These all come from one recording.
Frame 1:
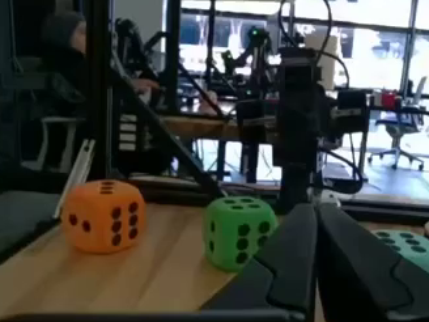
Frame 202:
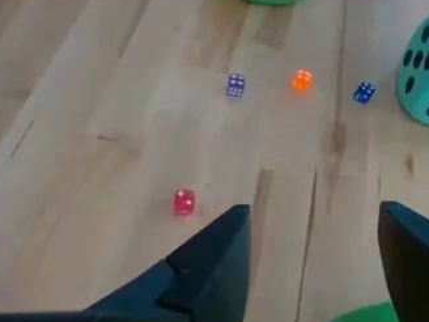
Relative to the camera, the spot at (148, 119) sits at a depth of 0.34m.
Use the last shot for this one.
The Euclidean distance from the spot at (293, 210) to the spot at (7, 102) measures 0.22m.
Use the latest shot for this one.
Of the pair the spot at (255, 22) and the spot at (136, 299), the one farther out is the spot at (255, 22).
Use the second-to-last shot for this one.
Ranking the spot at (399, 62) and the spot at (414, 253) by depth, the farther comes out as the spot at (399, 62).
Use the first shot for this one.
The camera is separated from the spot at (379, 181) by 3.83m.
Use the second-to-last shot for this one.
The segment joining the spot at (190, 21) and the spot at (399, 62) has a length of 2.33m.
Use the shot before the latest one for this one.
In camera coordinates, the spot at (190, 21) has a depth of 4.65m.
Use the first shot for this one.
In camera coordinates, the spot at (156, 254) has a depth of 0.60m.
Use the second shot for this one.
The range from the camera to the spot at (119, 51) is 0.37m.
